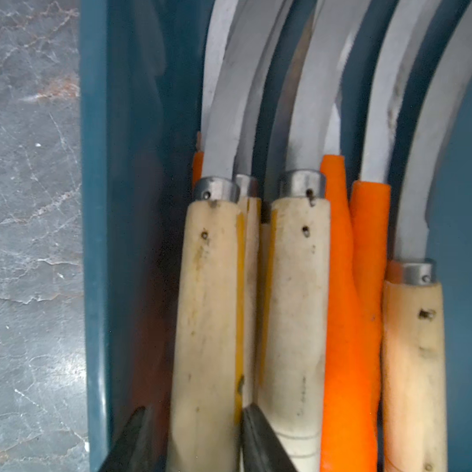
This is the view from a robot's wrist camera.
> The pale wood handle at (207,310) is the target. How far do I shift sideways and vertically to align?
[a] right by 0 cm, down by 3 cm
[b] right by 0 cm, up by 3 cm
[b] right by 0 cm, up by 3 cm
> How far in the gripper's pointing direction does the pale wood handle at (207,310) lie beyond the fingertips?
1 cm
